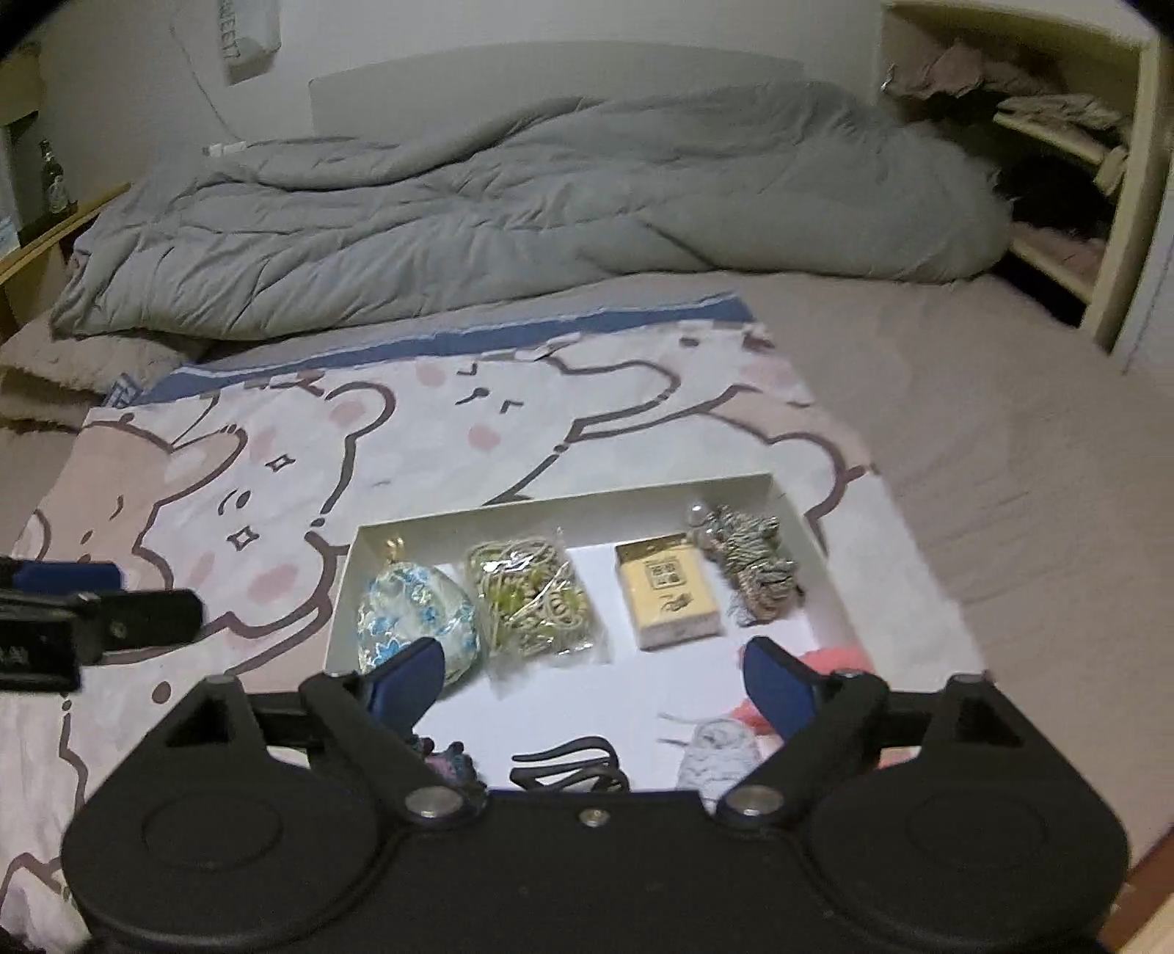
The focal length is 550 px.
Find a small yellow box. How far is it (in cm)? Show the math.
Location: (662, 577)
Edge pixels: (626, 599), (706, 580)
Size in the image = √((706 − 626)² + (599 − 580)²) = 82 px
Physical size ≈ 5.4 cm
Depth = focal length × physical size ÷ size in the image = 550 × 5.4 ÷ 82 = 36.2 cm
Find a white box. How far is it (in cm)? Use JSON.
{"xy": [617, 700], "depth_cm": 32.3}
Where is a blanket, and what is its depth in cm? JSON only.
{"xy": [271, 240], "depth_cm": 69.7}
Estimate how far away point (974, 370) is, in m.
0.60
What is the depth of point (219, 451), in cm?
51.0
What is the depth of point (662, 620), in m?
0.33
